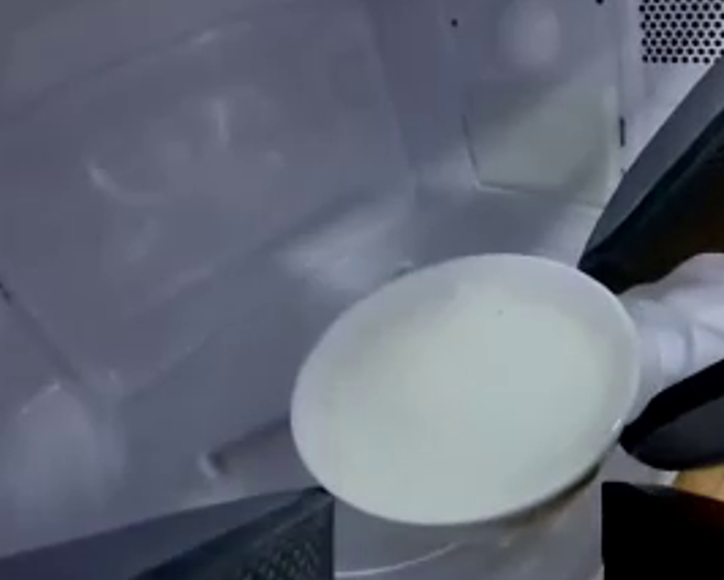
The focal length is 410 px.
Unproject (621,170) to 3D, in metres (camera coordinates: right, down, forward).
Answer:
(0.124, -0.060, 0.168)

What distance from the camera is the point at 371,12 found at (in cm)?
25.9

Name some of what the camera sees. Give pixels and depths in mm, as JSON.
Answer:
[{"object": "white bowl", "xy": [461, 390], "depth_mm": 102}]

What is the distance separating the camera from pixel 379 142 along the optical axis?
31.7cm

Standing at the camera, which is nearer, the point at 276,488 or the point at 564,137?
the point at 276,488

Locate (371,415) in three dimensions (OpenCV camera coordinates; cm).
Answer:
(0.2, 3.2, 10.3)

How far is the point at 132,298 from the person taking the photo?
0.873 ft

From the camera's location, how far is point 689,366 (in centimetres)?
13.4

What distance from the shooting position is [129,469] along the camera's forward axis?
0.193 meters

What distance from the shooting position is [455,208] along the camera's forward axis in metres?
0.297

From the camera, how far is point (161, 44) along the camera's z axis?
219mm

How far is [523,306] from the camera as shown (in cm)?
11.3

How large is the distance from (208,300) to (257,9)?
0.193m

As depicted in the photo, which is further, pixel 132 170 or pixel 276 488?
pixel 132 170

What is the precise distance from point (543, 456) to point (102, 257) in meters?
0.265

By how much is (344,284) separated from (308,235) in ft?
0.234

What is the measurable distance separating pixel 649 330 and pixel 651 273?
0.193 ft

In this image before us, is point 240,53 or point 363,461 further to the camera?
point 240,53
